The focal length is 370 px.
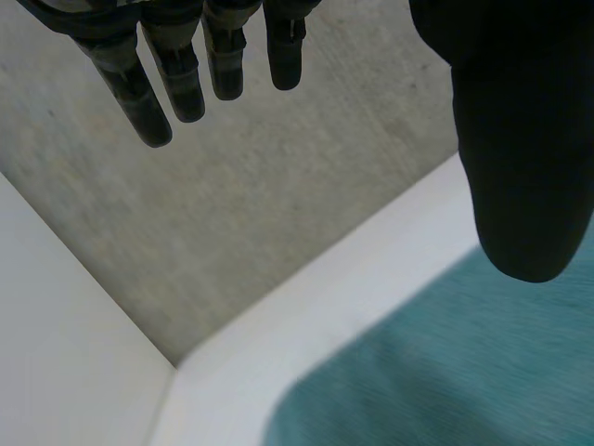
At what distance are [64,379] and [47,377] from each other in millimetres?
21

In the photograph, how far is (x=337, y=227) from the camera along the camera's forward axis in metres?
0.687

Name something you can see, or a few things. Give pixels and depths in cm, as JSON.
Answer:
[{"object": "grey wall", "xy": [279, 205], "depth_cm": 66.7}]

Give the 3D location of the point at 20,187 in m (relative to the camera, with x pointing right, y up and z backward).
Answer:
(-0.462, 0.065, -0.603)

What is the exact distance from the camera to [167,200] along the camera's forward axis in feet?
2.090

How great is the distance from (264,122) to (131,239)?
0.311 metres

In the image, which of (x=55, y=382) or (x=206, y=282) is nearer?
(x=55, y=382)

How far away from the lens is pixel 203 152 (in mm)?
634

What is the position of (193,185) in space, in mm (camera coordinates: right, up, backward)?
(-183, 72, -640)

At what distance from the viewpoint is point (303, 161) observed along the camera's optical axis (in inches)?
26.01

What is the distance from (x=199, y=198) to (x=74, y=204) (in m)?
0.209

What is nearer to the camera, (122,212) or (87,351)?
(87,351)

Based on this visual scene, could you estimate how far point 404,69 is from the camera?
2.175 feet

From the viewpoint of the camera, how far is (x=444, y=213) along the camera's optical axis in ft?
1.685

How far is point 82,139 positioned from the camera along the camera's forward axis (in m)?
0.605

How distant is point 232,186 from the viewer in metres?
0.649

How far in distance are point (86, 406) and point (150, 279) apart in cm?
24.6
